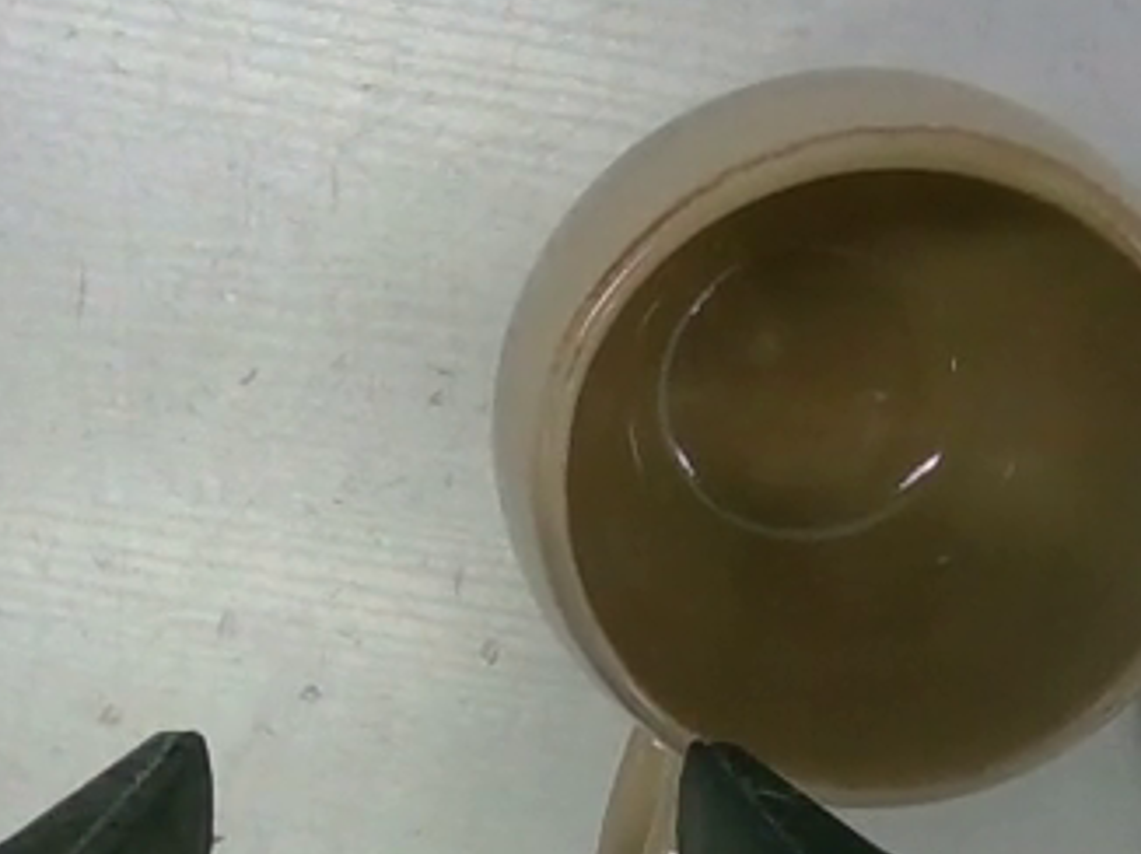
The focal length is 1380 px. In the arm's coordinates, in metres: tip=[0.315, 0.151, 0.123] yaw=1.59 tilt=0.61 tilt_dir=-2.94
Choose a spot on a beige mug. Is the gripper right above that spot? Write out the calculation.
Beige mug: pixel (869, 411)
Spot straight below the gripper: (529, 522)
Error right in the image: about 0.060 m
Error up in the image: about 0.024 m
Image right, in the arm's axes = (cos(yaw), sin(yaw)) = (cos(1.59), sin(1.59)) = (-0.019, 1.000)
Image up, in the arm's axes = (-sin(yaw), cos(yaw)) = (-1.000, -0.019)
Move = error right * image right + error up * image up = 0.060 * (-0.019, 1.000) + 0.024 * (-1.000, -0.019) = (-0.025, 0.060) m
Target = tip + move = (0.315, 0.151) + (-0.025, 0.060) = (0.290, 0.211) m
Distance to move = sqrt((-0.025)^2 + 0.060^2) = 0.065 m
Lined up (within 0.02 m)? 0.065 >= 0.02, so no
